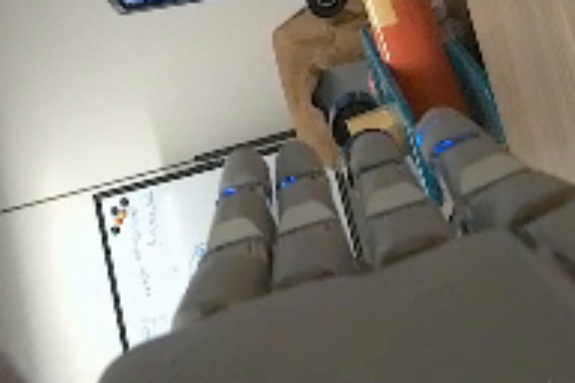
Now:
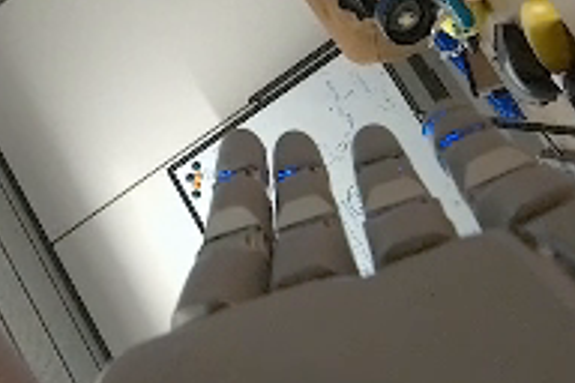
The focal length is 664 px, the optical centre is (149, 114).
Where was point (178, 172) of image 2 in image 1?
[104, 201]
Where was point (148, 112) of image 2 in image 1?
[97, 129]
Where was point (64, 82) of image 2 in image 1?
[22, 69]
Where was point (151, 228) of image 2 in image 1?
[60, 247]
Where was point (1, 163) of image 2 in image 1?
out of view
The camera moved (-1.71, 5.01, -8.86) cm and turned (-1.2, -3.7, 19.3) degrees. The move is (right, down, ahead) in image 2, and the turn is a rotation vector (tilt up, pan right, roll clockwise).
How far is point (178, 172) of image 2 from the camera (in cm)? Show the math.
Match in image 1: (104, 201)
Lens distortion: small, but non-square pixels can throw off triangulation
Depth ≈ 222.7 cm
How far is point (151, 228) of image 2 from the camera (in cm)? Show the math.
Match in image 1: (60, 247)
Lens distortion: small, but non-square pixels can throw off triangulation
Depth ≈ 246.6 cm
